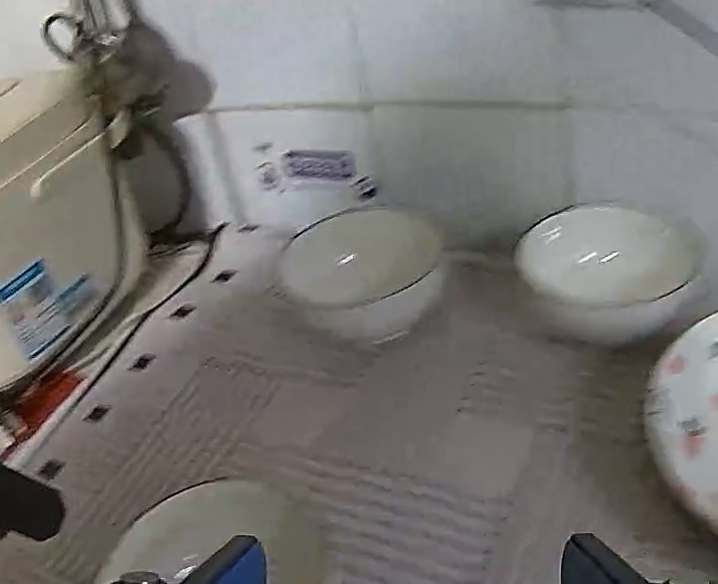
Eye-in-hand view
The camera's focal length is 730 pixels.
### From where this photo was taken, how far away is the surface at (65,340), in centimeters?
55.3 centimeters

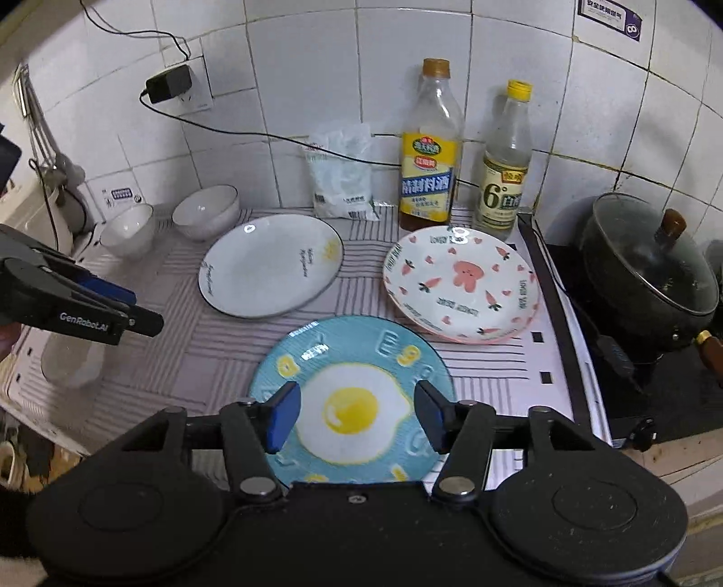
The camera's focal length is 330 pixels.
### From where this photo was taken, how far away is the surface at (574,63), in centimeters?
29.5 centimeters

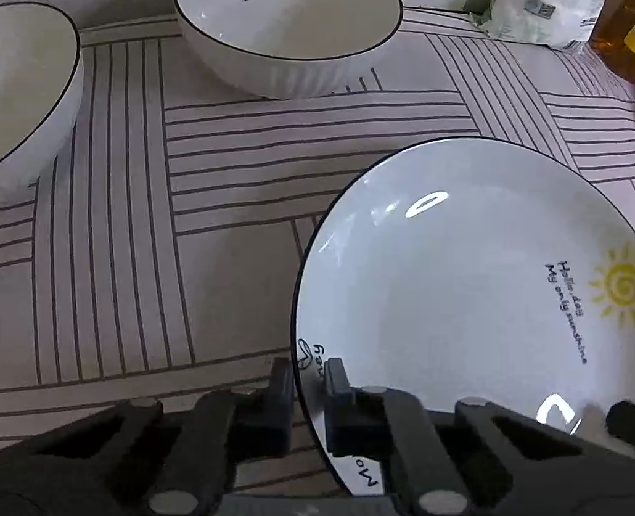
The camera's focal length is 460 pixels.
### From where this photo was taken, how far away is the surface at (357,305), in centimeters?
18.7 centimeters

